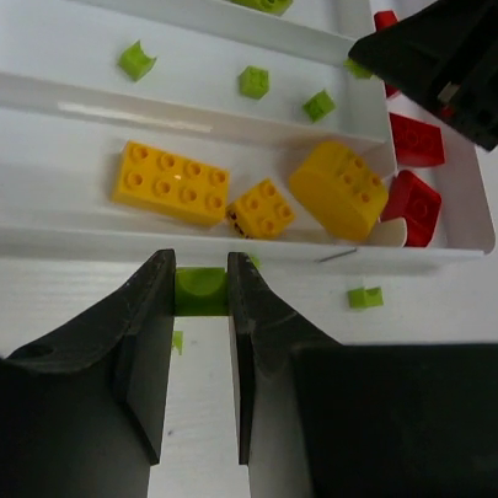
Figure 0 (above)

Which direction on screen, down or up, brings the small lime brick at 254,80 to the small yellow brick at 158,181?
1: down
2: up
1
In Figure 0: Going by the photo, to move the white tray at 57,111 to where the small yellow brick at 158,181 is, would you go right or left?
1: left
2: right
2
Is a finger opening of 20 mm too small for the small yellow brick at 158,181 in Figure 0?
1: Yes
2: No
1
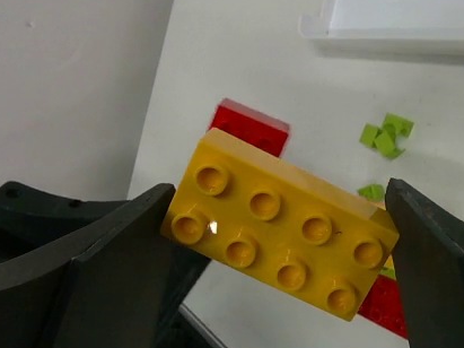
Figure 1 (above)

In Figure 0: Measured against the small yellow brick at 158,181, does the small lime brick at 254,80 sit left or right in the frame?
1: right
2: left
1
